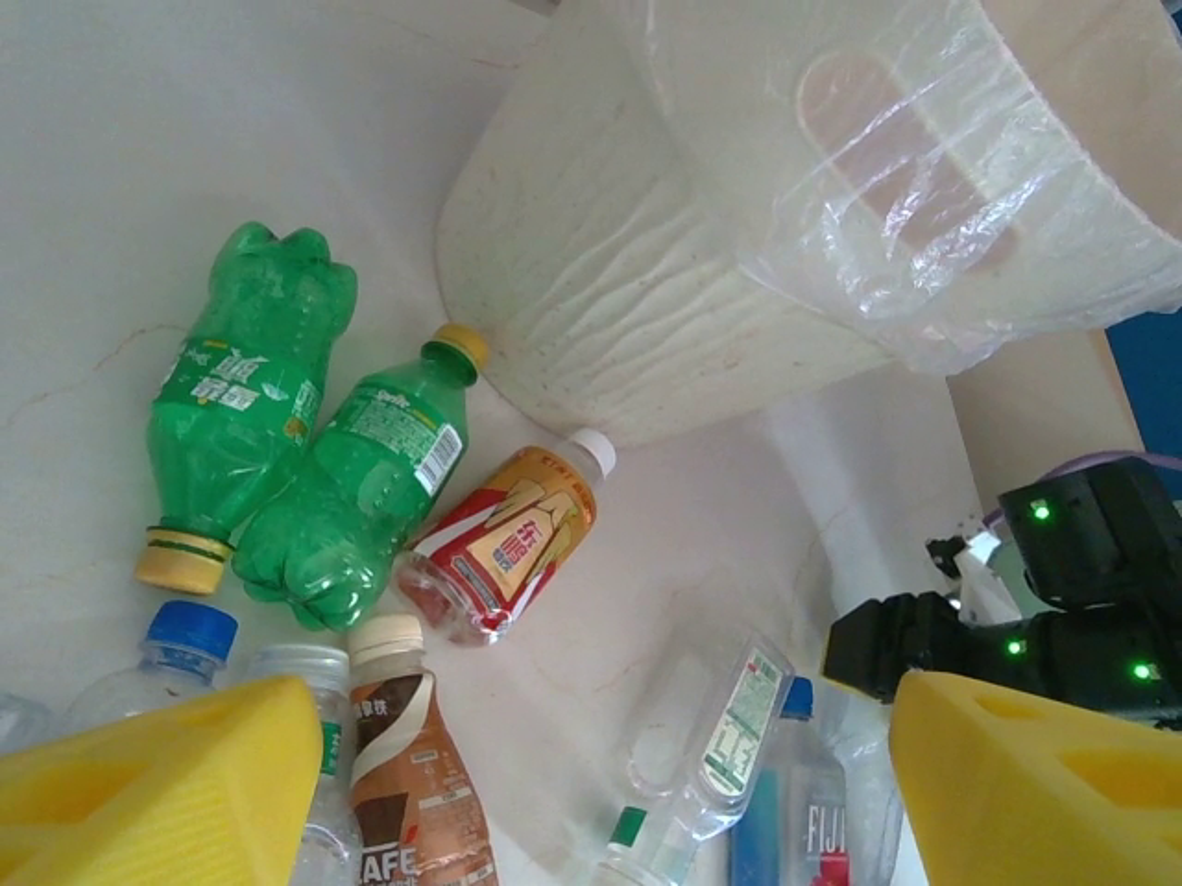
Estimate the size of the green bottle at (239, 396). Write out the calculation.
Real span ≈ 16.0 cm
Edge pixels: (173, 587), (297, 232)
Span in the image = √((297 − 173)² + (587 − 232)²) = 376 px
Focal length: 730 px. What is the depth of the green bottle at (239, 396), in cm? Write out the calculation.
Distance = focal length × real span / span in the image = 730 × 16.0 / 376 = 31.1 cm
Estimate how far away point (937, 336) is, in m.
0.270
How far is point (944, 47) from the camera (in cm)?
18.6
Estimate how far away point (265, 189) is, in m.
0.379
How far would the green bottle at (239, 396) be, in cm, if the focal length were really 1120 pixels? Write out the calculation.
Distance = focal length × real span / span in the image = 1120 × 16.0 / 376 = 47.7 cm
